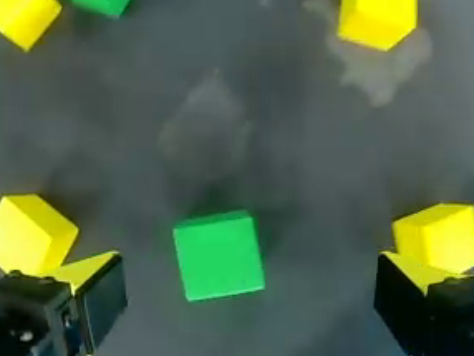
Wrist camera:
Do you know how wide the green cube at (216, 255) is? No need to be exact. 3 centimetres.
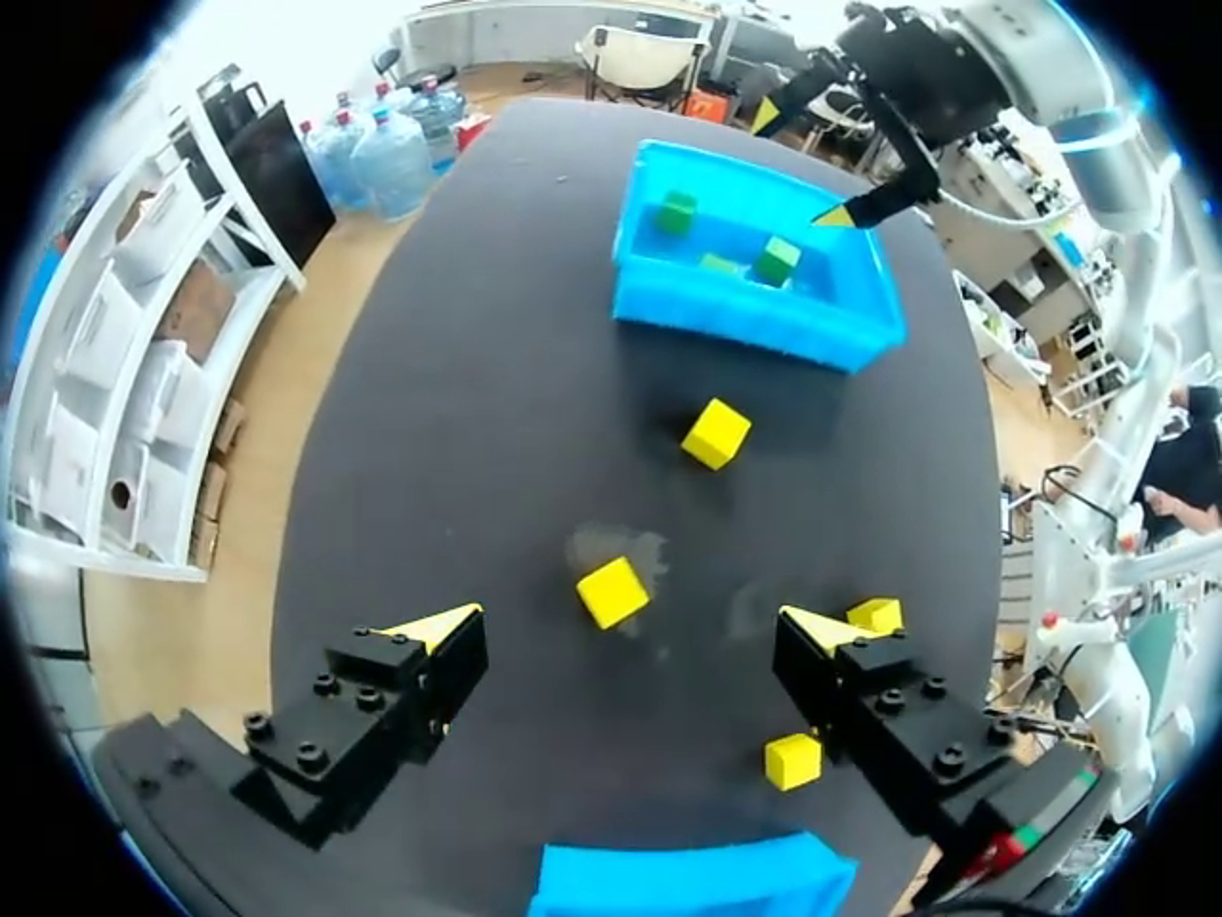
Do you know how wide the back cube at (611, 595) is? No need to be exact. 3 centimetres.
